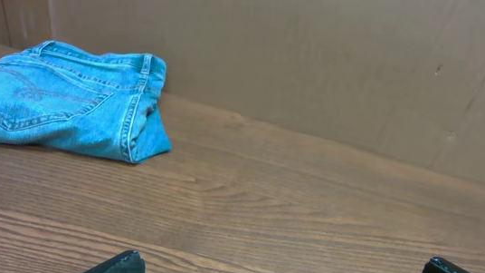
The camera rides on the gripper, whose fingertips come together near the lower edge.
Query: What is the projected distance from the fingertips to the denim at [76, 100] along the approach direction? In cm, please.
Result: 31.1 centimetres
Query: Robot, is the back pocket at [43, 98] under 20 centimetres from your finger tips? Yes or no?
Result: No
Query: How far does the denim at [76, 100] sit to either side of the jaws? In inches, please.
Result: Left by 10.9 inches
